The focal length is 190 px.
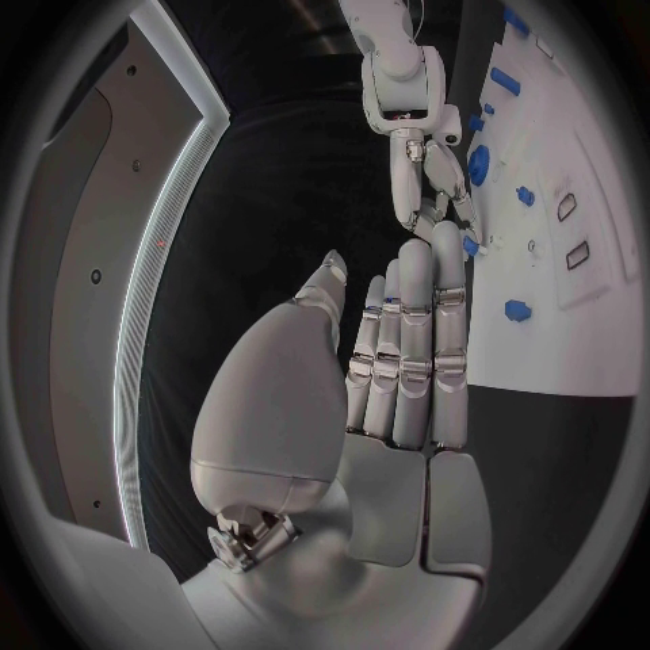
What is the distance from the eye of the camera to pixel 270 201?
716mm

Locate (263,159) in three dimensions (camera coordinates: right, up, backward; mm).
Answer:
(-333, 708, -769)

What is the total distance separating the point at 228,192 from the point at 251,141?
12.99 inches

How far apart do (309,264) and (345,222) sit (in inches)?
7.41

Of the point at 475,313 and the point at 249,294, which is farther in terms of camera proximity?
the point at 249,294

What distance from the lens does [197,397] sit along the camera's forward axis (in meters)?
0.67

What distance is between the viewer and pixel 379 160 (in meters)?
0.66

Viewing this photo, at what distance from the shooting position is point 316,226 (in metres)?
0.66

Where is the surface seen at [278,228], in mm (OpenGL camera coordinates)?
(-198, 326, -687)

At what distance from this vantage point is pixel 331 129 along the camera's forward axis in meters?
0.72

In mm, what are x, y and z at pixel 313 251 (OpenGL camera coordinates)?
(-51, 226, -647)

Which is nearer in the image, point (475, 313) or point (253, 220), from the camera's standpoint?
point (475, 313)

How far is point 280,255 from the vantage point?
66.8cm

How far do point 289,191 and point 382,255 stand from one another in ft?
1.51

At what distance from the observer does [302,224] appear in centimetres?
67.0

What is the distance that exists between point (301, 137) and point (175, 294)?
3.055 feet

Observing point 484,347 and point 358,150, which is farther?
point 358,150

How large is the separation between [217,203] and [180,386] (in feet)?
2.52

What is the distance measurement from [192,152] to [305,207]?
3.187 feet

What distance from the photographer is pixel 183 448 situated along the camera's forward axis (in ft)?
2.17

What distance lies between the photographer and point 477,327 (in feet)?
0.65
